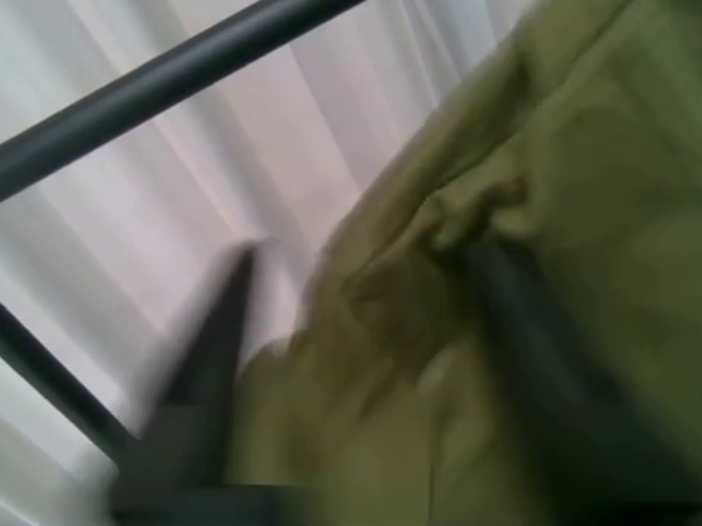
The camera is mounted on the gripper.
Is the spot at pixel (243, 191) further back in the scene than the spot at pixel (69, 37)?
yes

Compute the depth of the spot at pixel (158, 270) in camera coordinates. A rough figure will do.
1.03 m

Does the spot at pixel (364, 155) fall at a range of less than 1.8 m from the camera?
yes

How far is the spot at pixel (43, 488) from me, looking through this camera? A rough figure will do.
1.13 m

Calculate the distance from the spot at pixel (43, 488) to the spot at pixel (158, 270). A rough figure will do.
0.64 m

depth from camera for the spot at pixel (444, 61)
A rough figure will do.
0.99 m

